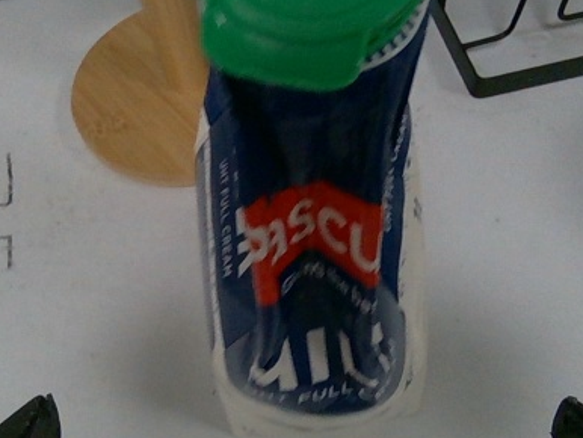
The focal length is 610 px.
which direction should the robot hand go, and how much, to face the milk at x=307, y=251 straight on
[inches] right by 0.1, up by 1.0
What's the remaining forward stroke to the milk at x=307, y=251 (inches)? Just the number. 0.3
